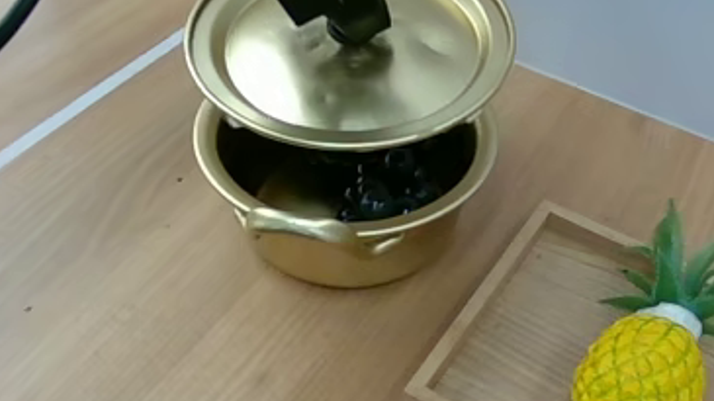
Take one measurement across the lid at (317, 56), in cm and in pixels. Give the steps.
Physical size ≈ 16.8 cm
Edges: (198, 82), (510, 16)
Size in pixels = √((510 − 198)² + (82 − 16)²) = 319 px
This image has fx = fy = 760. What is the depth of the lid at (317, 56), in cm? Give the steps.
Distance from the camera = focal length × physical size ÷ size in pixels = 760 × 16.8 ÷ 319 = 40.0 cm
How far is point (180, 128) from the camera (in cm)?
51.2
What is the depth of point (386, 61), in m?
0.39
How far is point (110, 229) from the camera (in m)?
0.45
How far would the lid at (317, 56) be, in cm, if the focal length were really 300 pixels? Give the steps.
Distance from the camera = focal length × physical size ÷ size in pixels = 300 × 16.8 ÷ 319 = 15.8 cm
